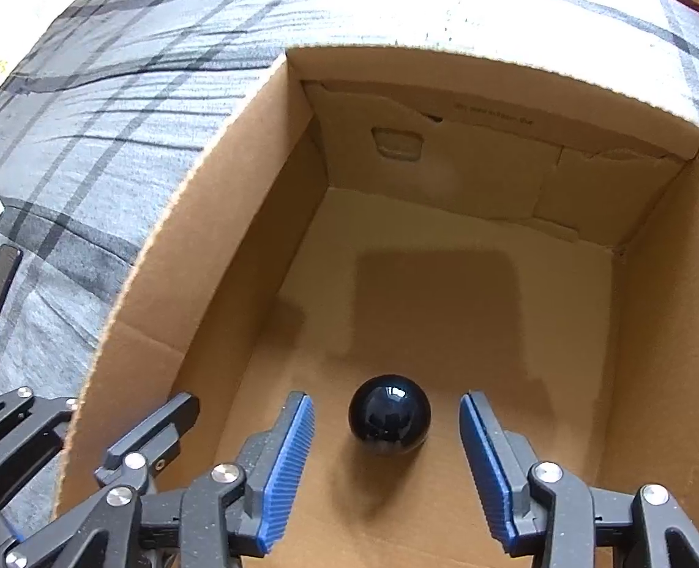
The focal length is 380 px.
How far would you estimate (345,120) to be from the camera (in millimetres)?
205

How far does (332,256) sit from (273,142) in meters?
0.087

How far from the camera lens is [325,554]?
0.163 metres

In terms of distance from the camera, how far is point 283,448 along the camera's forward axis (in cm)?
9.1

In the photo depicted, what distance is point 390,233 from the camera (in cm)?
23.9

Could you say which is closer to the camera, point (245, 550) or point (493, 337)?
point (245, 550)

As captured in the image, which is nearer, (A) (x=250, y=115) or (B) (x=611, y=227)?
(A) (x=250, y=115)

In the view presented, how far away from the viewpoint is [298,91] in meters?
0.183

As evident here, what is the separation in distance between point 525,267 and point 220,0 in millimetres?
682

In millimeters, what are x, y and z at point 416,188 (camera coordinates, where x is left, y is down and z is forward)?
(-42, -61, 234)

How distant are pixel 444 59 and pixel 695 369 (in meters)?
0.172

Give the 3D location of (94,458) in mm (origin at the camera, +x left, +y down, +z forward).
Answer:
(100, 64, 108)

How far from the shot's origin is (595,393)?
17.3 centimetres

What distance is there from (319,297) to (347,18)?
0.380m

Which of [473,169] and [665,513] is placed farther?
[473,169]

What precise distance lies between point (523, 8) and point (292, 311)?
480 mm

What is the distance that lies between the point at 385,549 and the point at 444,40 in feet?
1.462

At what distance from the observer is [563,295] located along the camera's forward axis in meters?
0.201

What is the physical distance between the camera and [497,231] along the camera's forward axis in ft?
0.742

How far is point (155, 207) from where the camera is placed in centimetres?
29.6

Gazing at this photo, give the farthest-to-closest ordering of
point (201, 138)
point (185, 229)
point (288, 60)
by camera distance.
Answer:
point (201, 138) → point (288, 60) → point (185, 229)

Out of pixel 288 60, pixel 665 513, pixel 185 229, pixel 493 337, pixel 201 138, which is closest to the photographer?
pixel 665 513

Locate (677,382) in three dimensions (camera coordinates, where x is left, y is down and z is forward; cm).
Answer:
(-13.3, 3.9, 10.7)
